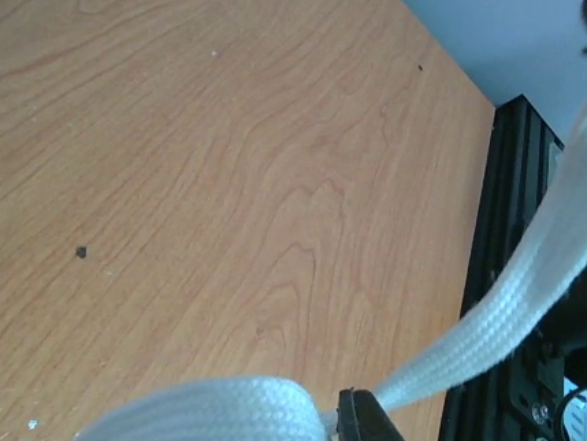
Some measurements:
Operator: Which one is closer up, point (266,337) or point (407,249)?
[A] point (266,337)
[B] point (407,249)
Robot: [A]
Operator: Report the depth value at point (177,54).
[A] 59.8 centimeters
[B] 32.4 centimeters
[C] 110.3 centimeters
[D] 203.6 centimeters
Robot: [B]
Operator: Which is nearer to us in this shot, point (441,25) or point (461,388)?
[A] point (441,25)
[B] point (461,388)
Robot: [B]
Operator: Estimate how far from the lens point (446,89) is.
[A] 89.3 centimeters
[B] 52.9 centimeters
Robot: [B]
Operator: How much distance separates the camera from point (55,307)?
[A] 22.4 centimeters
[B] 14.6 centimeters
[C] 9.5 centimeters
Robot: [A]
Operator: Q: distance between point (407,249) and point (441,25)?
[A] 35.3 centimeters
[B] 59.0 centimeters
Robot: [A]
